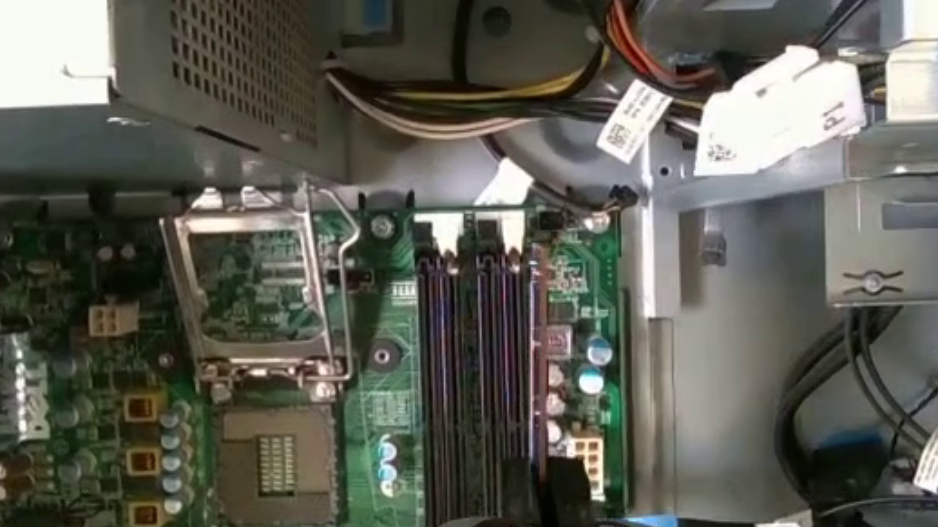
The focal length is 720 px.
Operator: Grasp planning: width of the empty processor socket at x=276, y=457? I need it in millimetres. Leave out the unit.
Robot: 40
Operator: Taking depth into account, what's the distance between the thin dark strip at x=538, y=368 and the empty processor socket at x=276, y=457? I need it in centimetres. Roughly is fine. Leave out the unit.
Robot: 9
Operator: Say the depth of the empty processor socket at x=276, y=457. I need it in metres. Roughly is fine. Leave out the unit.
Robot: 0.24
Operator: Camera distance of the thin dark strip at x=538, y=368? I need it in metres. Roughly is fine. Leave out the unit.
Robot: 0.24
